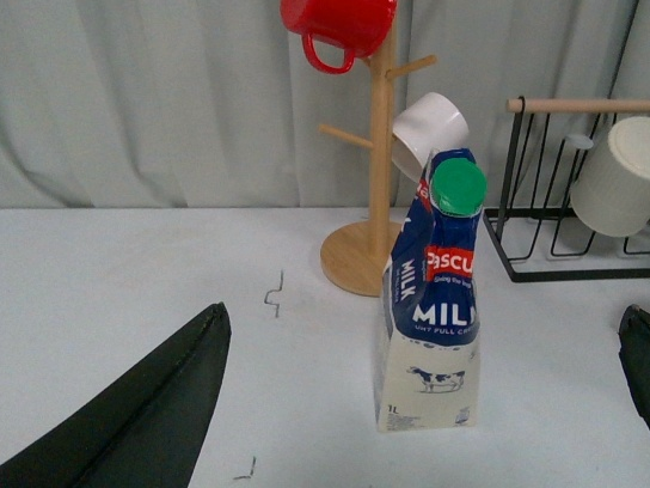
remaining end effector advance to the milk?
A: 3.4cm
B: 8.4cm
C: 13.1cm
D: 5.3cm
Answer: C: 13.1cm
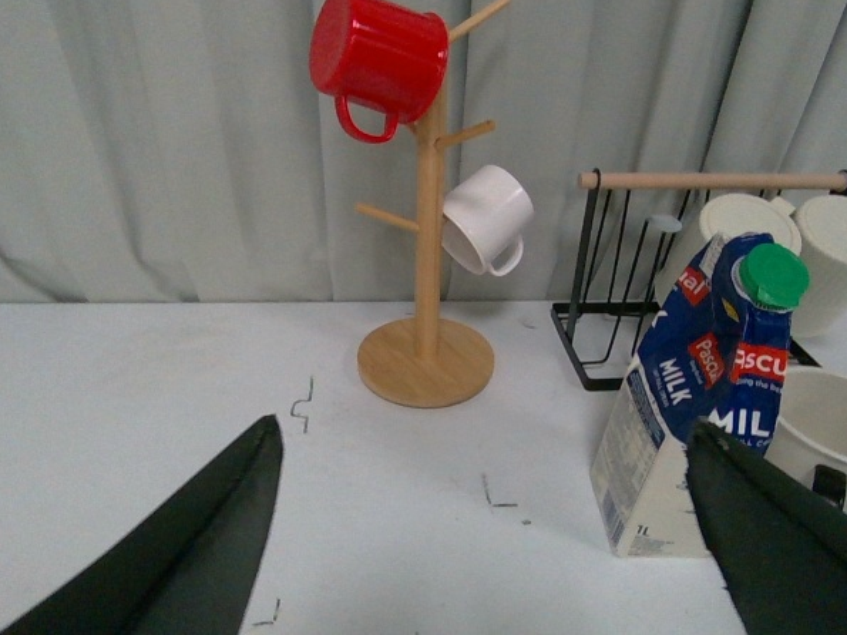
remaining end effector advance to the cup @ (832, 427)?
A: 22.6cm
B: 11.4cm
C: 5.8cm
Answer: A: 22.6cm
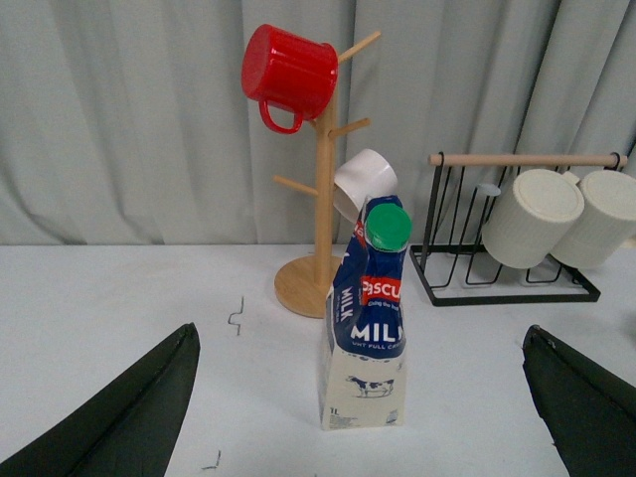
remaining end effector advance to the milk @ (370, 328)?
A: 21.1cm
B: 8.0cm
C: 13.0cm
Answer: C: 13.0cm
